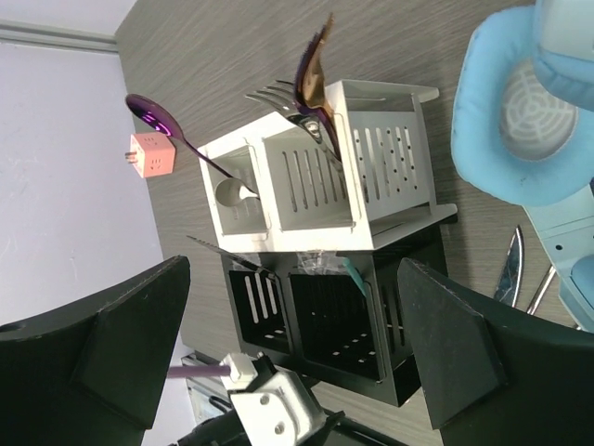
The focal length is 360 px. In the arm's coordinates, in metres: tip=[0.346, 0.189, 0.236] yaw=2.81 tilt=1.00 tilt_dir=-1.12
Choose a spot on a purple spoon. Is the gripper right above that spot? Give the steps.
Purple spoon: at (145, 109)
Spot straight below the gripper: (494, 203)
Error right in the picture ≈ -0.226 m
Error up in the picture ≈ 0.073 m
Picture right, in the arm's axes = (cos(yaw), sin(yaw)) = (cos(2.81), sin(2.81)) = (-0.946, 0.326)
Picture up, in the arm's axes = (-sin(yaw), cos(yaw)) = (-0.326, -0.946)
Move = error right × picture right + error up × picture up = -0.226 × (-0.946, 0.326) + 0.073 × (-0.326, -0.946) = (0.190, -0.143) m
Target = tip + move = (0.346, 0.189) + (0.190, -0.143) = (0.536, 0.046) m
Distance to move = √(0.190² + (-0.143)²) = 0.238 m
Lined up (within 0.02 m)? 0.238 ≥ 0.02, so no
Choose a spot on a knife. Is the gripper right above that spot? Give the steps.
Knife: at (506, 295)
Spot straight below the gripper: (494, 203)
Error right in the picture ≈ 0.017 m
Error up in the picture ≈ -0.074 m
Picture right, in the arm's axes = (cos(yaw), sin(yaw)) = (cos(2.81), sin(2.81)) = (-0.946, 0.326)
Picture up, in the arm's axes = (-sin(yaw), cos(yaw)) = (-0.326, -0.946)
Move = error right × picture right + error up × picture up = 0.017 × (-0.946, 0.326) + (-0.074) × (-0.326, -0.946) = (0.008, 0.076) m
Target = tip + move = (0.346, 0.189) + (0.008, 0.076) = (0.354, 0.265) m
Distance to move = √(0.008² + 0.076²) = 0.076 m
Lined up (within 0.02 m)? 0.076 ≥ 0.02, so no
